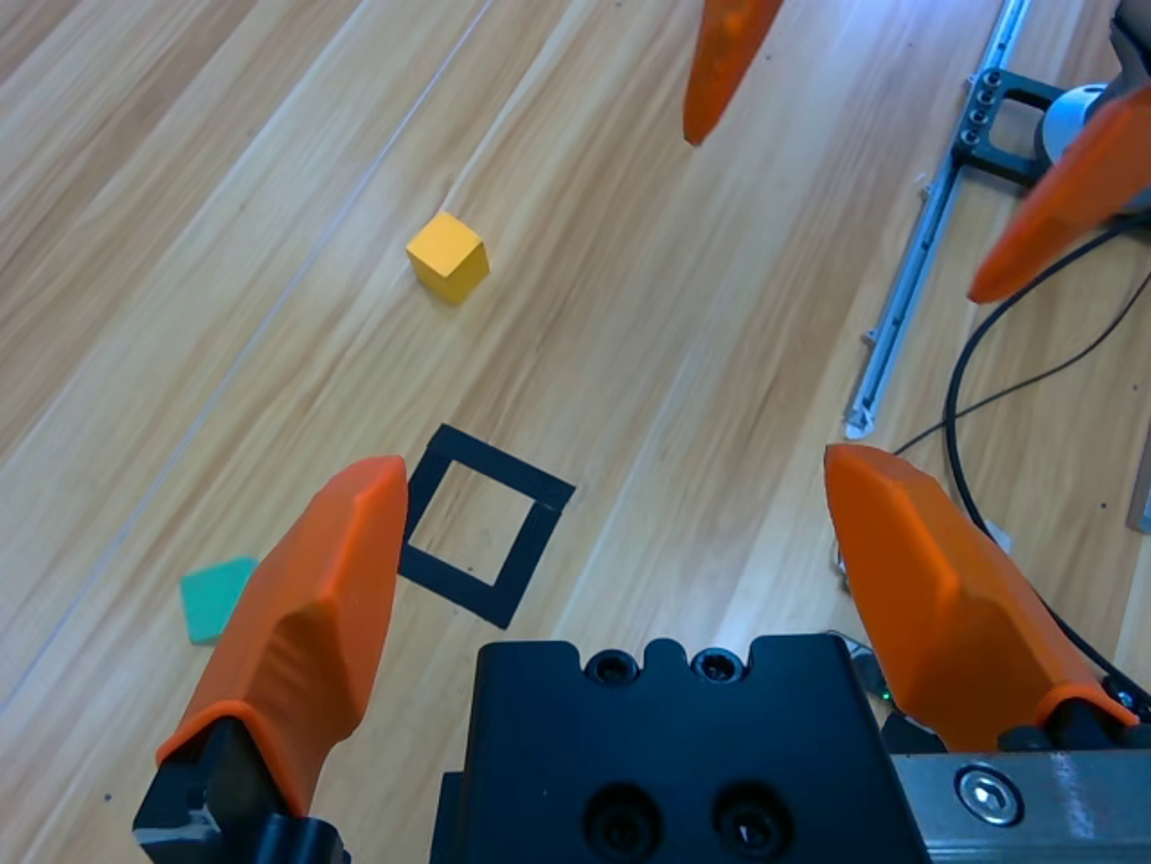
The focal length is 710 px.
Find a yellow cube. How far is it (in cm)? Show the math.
Location: (450, 260)
Edge pixels: (421, 231), (476, 286)
Apparent size = √((476 - 421)² + (286 - 231)²) = 78 px
Real size ≈ 5.2 cm
Distance = focal length · real size / apparent size = 710 · 5.2 / 78 = 47.3 cm
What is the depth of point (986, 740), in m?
0.093
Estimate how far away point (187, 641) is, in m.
0.442
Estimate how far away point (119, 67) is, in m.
0.588
